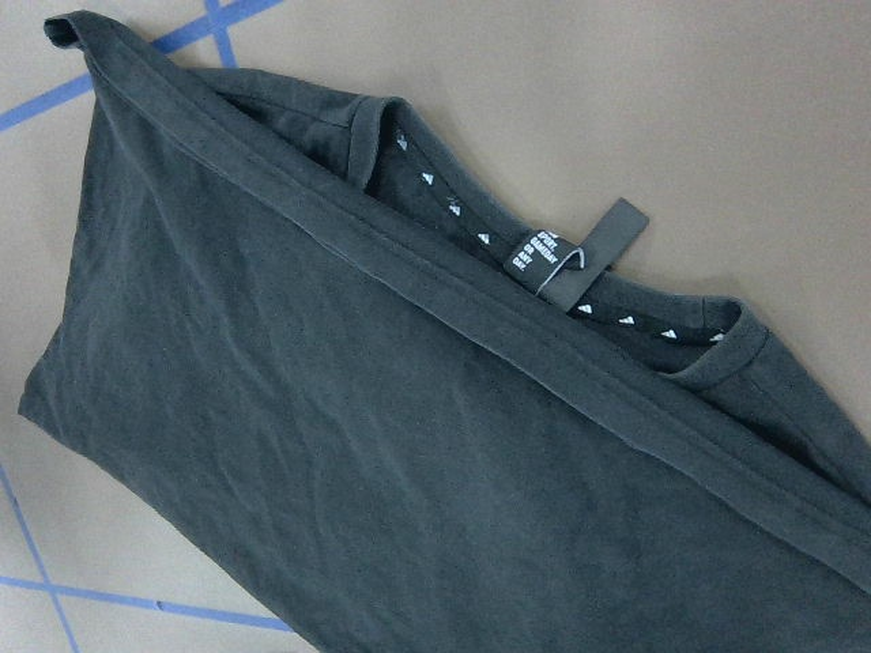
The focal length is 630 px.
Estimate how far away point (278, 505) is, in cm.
41.9
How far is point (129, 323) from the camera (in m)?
0.426
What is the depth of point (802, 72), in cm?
23.5
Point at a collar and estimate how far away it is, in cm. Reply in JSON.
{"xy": [640, 333], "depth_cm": 28.6}
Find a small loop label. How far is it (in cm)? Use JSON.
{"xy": [572, 250], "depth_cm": 28.0}
